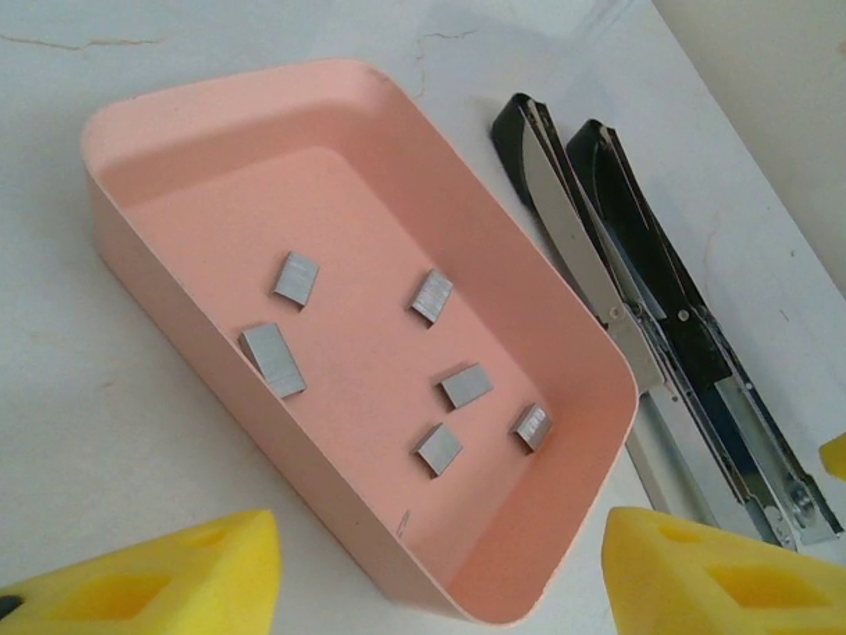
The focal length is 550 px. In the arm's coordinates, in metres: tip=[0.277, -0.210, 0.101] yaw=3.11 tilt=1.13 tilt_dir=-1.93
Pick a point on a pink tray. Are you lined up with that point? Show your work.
Pink tray: pixel (224, 174)
Where the gripper would land, going straight down: (274, 596)
Gap right in the picture ≈ -0.044 m
Gap up in the picture ≈ 0.141 m
Picture right, in the arm's axes = (cos(yaw), sin(yaw)) = (cos(3.11), sin(3.11)) = (-1.000, 0.032)
Picture up, in the arm's axes = (-sin(yaw), cos(yaw)) = (-0.032, -1.000)
Move = gap right × picture right + gap up × picture up = -0.044 × (-1.000, 0.032) + 0.141 × (-0.032, -1.000) = (0.039, -0.142) m
Goal = tip + move = (0.277, -0.210) + (0.039, -0.142) = (0.316, -0.352) m
Distance to move = √(0.039² + (-0.142)²) = 0.147 m
Lined up (within 0.02 m)? 0.147 ≥ 0.02, so no
